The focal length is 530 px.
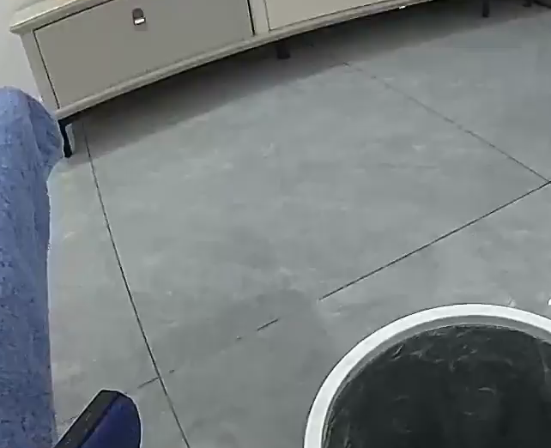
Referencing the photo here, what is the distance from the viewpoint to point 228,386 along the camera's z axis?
2.379 ft

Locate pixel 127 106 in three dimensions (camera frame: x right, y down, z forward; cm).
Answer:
(-47.0, -36.3, 158.7)

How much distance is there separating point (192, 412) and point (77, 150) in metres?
0.970

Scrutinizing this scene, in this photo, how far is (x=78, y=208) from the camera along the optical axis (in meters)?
1.176

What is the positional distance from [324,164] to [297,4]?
24.33 inches

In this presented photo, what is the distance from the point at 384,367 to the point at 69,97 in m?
1.198

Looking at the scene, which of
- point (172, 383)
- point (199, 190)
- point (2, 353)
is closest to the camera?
point (2, 353)

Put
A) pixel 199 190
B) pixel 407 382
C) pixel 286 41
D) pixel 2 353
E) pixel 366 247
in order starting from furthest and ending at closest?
pixel 286 41 → pixel 199 190 → pixel 366 247 → pixel 407 382 → pixel 2 353

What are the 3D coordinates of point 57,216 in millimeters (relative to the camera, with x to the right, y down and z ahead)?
(-515, -20, 1173)

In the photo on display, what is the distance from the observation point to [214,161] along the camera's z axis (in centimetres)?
122.2

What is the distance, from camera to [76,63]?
1284mm

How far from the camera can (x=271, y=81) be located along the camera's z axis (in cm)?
152.9

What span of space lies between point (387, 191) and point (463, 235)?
192 millimetres

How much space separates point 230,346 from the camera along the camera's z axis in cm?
78.2

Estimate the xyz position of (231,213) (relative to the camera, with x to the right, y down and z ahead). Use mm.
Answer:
(-88, -21, 1049)

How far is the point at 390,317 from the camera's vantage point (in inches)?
30.14

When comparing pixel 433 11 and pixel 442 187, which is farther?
pixel 433 11

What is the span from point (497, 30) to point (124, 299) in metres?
1.506

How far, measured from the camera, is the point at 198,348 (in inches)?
31.19

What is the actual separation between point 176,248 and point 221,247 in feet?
0.302

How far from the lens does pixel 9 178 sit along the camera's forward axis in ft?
1.123

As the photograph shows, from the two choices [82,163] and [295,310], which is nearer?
[295,310]
